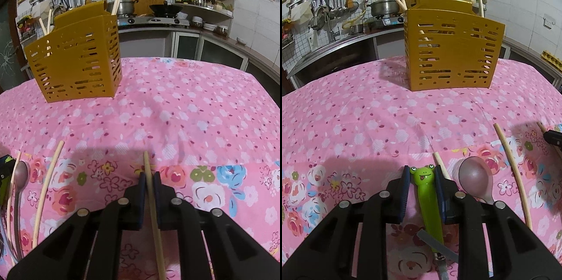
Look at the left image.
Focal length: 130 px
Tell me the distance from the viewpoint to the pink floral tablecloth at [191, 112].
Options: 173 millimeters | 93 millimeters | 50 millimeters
173 millimeters
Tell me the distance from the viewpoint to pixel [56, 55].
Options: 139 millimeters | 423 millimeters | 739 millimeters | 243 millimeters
139 millimeters
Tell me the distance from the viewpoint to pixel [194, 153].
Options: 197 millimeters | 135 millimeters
135 millimeters
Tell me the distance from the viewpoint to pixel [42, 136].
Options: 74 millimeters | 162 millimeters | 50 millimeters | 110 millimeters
162 millimeters
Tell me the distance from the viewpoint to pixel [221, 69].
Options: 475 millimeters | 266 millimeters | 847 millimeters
266 millimeters
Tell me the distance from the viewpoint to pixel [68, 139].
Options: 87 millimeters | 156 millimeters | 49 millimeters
156 millimeters
